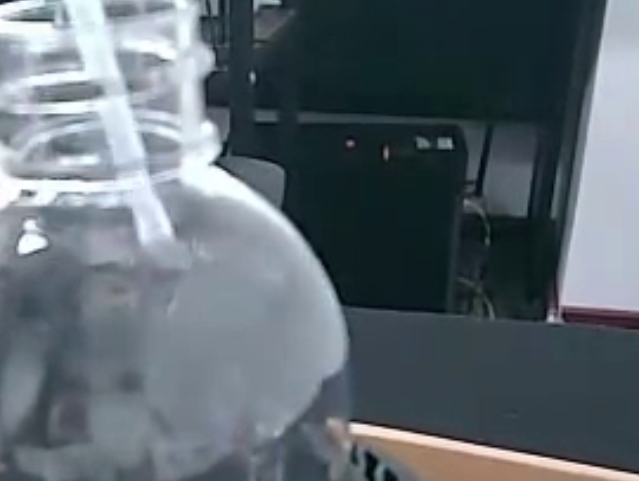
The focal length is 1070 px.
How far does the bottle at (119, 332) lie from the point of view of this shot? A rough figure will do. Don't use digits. Nine centimetres.
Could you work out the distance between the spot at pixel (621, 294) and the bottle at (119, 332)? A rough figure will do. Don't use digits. One hundred eighty centimetres.
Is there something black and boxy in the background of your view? Yes, a black boxy object stands in the background.
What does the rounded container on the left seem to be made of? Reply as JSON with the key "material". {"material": "clear plastic or glass"}
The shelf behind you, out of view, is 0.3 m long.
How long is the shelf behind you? The shelf behind me is 0.3 m long.
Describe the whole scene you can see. A clear, rounded container with a ridged neck fills the left side of the view, with a pale, straw-like stick inside the neck. Behind it are a dark surface, a black boxy object with small reddish lights, and some cables. A pale panel stands at the right edge, and a strip of light brown shows near the bottom.
